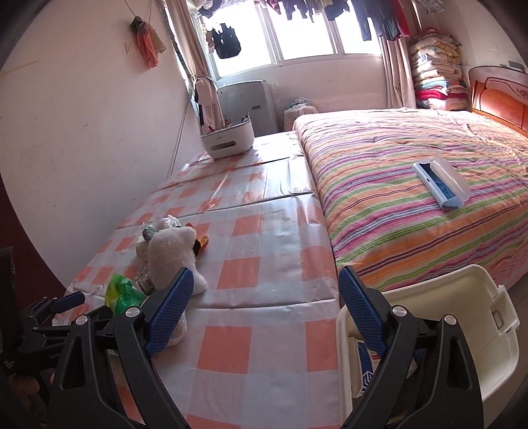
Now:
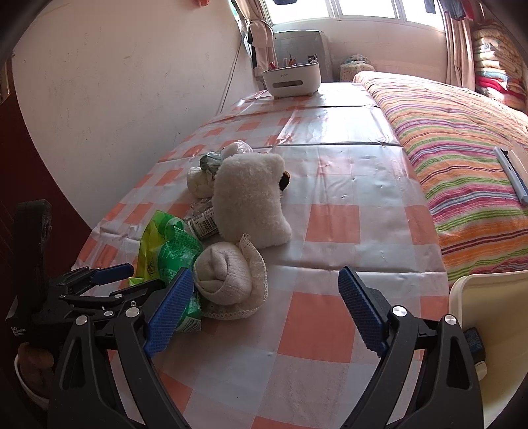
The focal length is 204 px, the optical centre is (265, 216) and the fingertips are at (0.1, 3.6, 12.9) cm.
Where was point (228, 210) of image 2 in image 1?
[157, 272]
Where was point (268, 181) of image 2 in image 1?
[182, 249]
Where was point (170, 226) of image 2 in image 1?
[123, 284]
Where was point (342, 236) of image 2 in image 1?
[243, 283]
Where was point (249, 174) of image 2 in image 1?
[168, 245]
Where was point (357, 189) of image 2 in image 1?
[262, 242]
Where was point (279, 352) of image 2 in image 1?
[198, 368]
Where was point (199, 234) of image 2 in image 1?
[144, 289]
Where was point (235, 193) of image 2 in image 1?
[160, 259]
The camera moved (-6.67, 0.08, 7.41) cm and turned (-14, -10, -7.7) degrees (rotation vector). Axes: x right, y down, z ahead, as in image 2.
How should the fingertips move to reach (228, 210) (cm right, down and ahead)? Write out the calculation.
Match in image 1: (157, 272)
Lens distortion: too large to triangulate
Estimated depth ≈ 18.5 cm
Right of the camera = (x − centre x) × depth ÷ focal length = (228 − 265) × 18.5 ÷ 204 = -3.4 cm
Down from the camera = (y − centre y) × depth ÷ focal length = (210 − 216) × 18.5 ÷ 204 = -0.5 cm
Offset = (right, down, depth) − fingertips = (-3.4, -0.5, 18.5) − (0.1, 3.6, 12.9) = (-3.5, -4.1, 5.6) cm
Between the fingers? no
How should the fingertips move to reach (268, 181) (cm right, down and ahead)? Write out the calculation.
Match in image 1: (182, 249)
Lens distortion: too large to triangulate
Estimated depth ≈ 18.9 cm
Right of the camera = (x − centre x) × depth ÷ focal length = (268 − 265) × 18.9 ÷ 204 = 0.3 cm
Down from the camera = (y − centre y) × depth ÷ focal length = (181 − 216) × 18.9 ÷ 204 = -3.2 cm
Offset = (right, down, depth) − fingertips = (0.3, -3.2, 18.9) − (0.1, 3.6, 12.9) = (0.2, -6.8, 6.0) cm
Between the fingers? no
